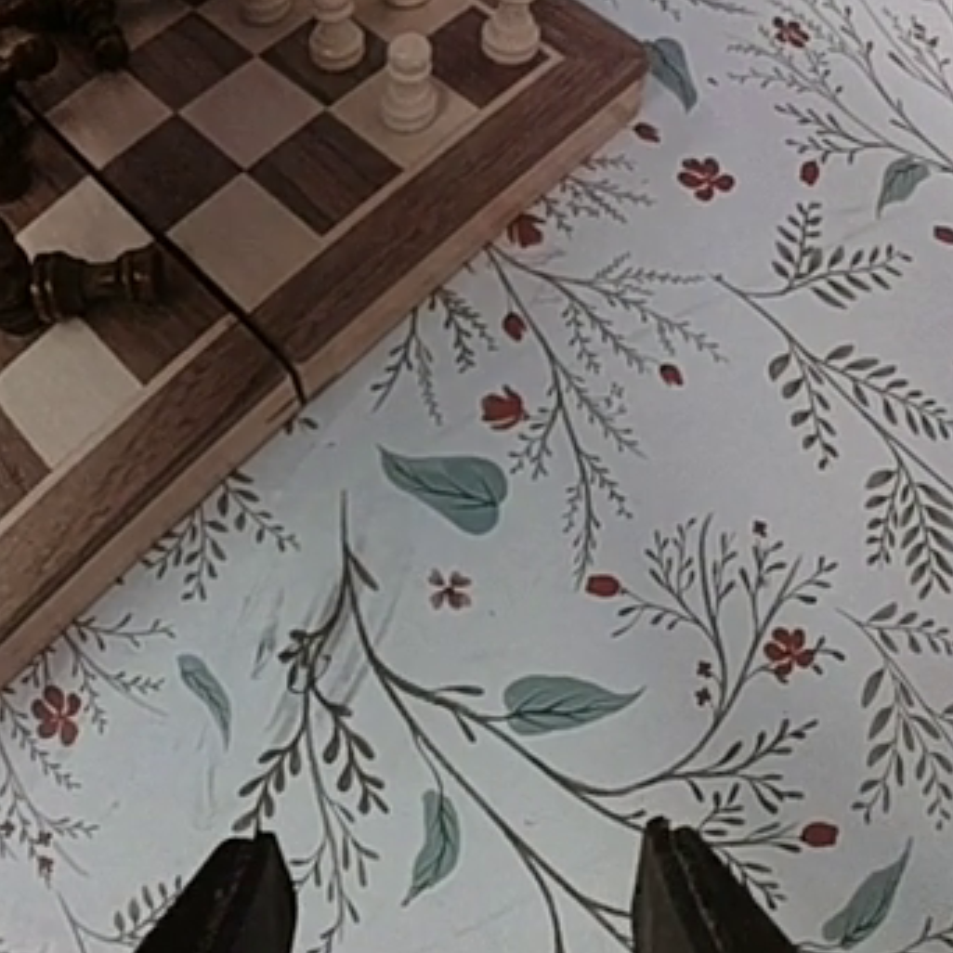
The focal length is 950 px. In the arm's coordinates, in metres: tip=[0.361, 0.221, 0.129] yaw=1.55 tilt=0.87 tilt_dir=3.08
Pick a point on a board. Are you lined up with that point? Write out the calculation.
Board: pixel (151, 475)
Where the gripper would land, going straight down: (433, 833)
Offset right in the picture ≈ -0.063 m
Offset up in the picture ≈ 0.080 m
Picture right, in the arm's axes = (cos(yaw), sin(yaw)) = (cos(1.55), sin(1.55)) = (0.021, 1.000)
Picture up, in the arm's axes = (-sin(yaw), cos(yaw)) = (-1.000, 0.021)
Move = offset right × picture right + offset up × picture up = -0.063 × (0.021, 1.000) + 0.080 × (-1.000, 0.021) = (-0.081, -0.061) m
New position = tip + move = (0.361, 0.221) + (-0.081, -0.061) = (0.280, 0.160) m
Length of the move = √((-0.081)² + (-0.061)²) = 0.101 m
Lined up (within 0.02 m)? 0.101 ≥ 0.02, so no
